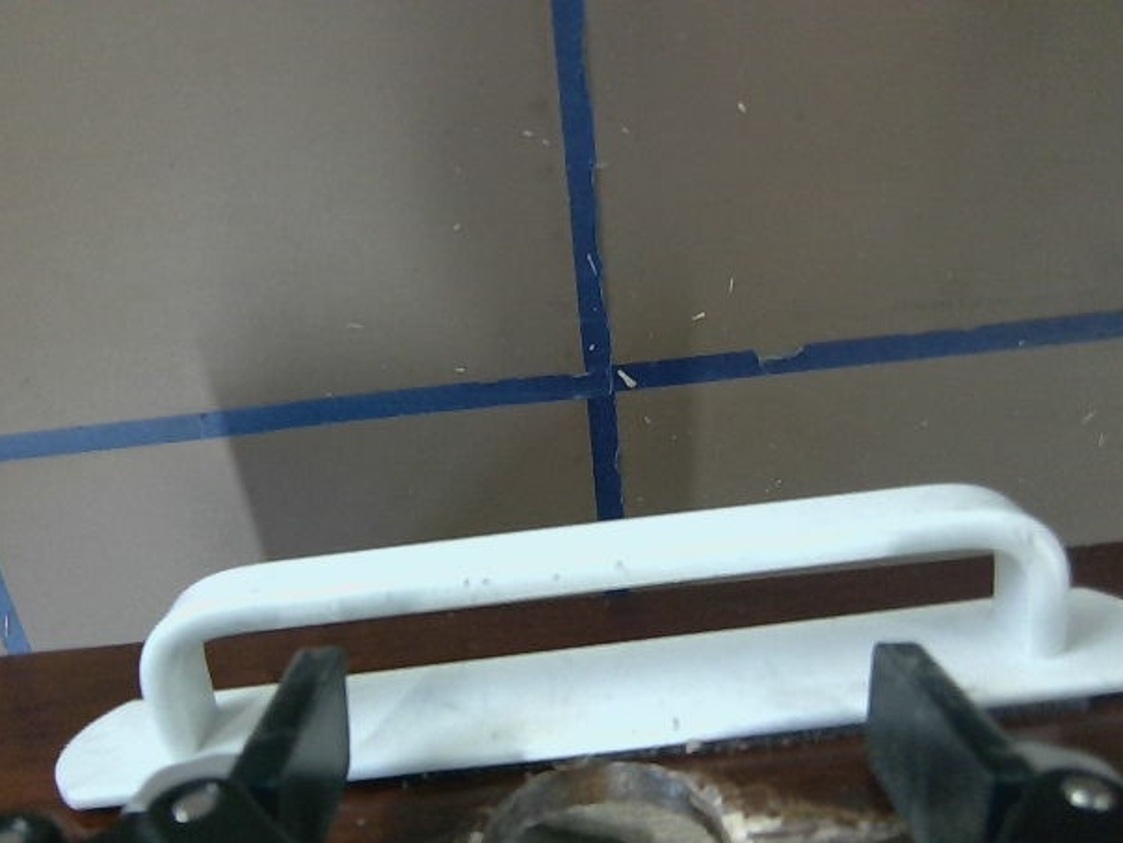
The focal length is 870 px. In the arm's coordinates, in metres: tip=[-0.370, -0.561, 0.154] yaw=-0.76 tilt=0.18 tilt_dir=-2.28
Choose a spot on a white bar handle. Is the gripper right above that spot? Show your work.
White bar handle: at (603, 557)
Going straight down, the gripper lands at: (580, 388)
Error right in the picture ≈ 0.000 m
Error up in the picture ≈ 0.016 m (measured parallel to the ground, though from here the point appears below the landing spot)
Picture right, in the arm's axes = (cos(yaw), sin(yaw)) = (cos(-0.76), sin(-0.76)) = (0.725, -0.689)
Picture up, in the arm's axes = (-sin(yaw), cos(yaw)) = (0.689, 0.725)
Move = error right · picture right + error up · picture up = 0.000 · (0.725, -0.689) + 0.016 · (0.689, 0.725) = (0.011, 0.012) m
Target = tip + move = (-0.370, -0.561) + (0.011, 0.012) = (-0.359, -0.549) m
Distance to move = √(0.011² + 0.012²) = 0.016 m
Lined up (within 0.02 m)? 0.016 < 0.02, so yes
